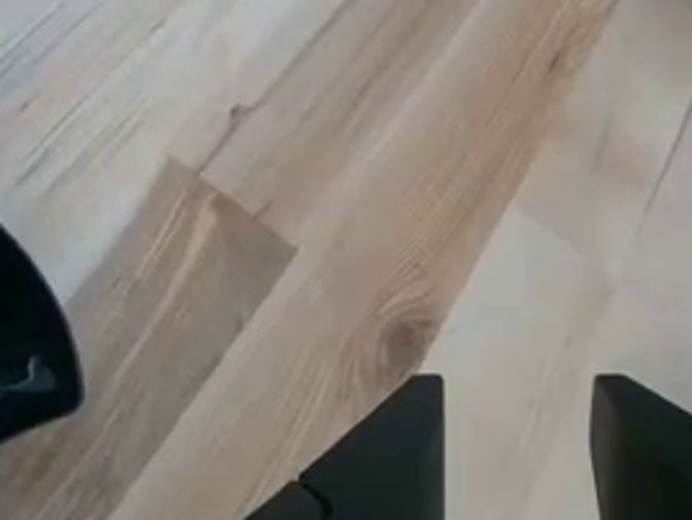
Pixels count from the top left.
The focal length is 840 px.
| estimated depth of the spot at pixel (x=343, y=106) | 25.1 centimeters |
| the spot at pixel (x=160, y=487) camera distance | 19.2 centimeters |
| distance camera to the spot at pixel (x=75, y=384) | 16.7 centimeters |
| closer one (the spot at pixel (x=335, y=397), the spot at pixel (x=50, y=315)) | The spot at pixel (x=50, y=315) |
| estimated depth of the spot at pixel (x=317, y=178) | 23.8 centimeters |
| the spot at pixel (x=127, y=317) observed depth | 20.4 centimeters |
